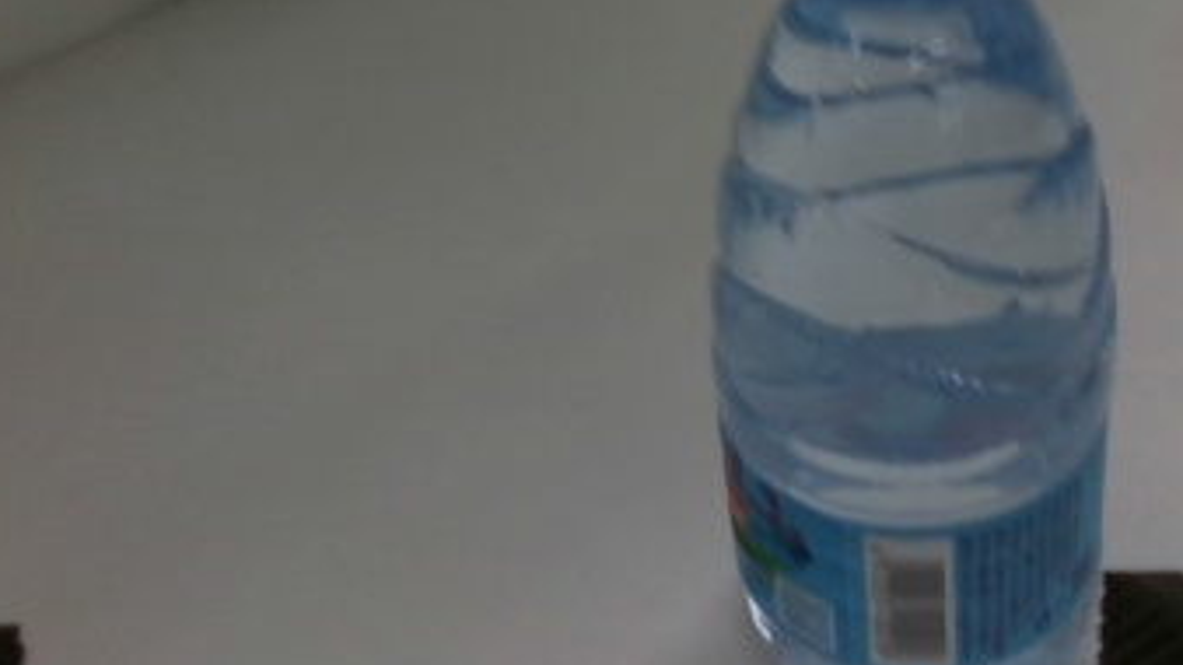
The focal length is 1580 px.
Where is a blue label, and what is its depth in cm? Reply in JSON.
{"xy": [911, 600], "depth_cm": 24.8}
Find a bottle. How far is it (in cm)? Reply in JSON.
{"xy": [911, 278], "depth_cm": 22.5}
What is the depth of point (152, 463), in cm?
35.8
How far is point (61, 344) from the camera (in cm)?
39.3
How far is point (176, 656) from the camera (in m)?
0.318
